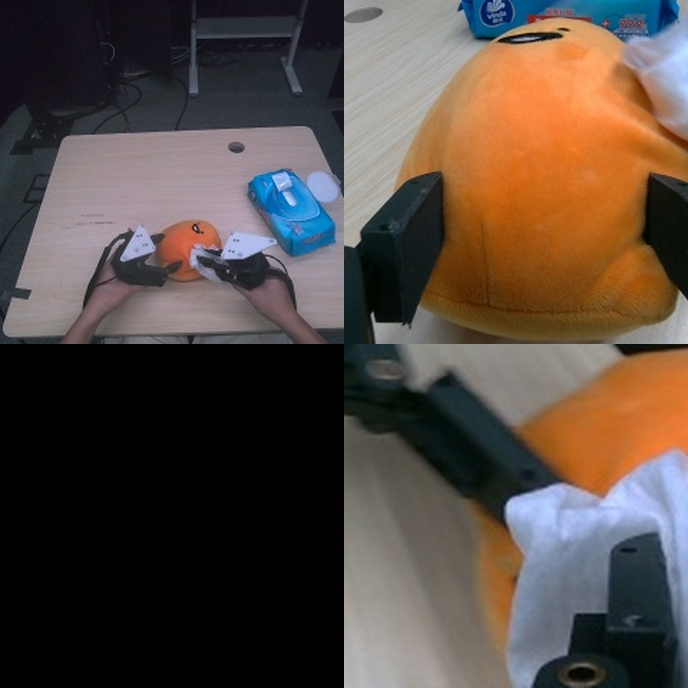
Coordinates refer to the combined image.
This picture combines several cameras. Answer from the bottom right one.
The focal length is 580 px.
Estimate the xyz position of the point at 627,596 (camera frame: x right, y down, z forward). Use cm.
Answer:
(1.6, 1.1, 7.9)

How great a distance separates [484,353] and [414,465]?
92 mm

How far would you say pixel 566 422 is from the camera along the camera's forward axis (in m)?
0.149

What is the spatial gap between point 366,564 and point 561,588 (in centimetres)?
14.1

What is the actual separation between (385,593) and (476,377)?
0.136 metres

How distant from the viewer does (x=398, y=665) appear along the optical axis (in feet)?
0.643

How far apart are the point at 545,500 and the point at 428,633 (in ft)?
0.360

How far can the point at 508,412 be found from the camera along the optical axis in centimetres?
28.7

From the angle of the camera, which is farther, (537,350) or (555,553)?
(537,350)

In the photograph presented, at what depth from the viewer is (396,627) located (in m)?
0.206

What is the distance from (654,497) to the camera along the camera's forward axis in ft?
0.342

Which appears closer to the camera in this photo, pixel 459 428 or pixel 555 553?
pixel 555 553

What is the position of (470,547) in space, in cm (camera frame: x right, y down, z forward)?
(-1.6, 1.2, 22.9)

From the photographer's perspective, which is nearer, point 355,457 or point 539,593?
point 539,593

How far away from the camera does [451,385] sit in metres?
0.130

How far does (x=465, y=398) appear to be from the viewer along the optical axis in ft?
0.415

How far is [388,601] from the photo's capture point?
0.703ft

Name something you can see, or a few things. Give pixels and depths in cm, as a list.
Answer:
- crumpled white wipe (649, 526): 10.0 cm
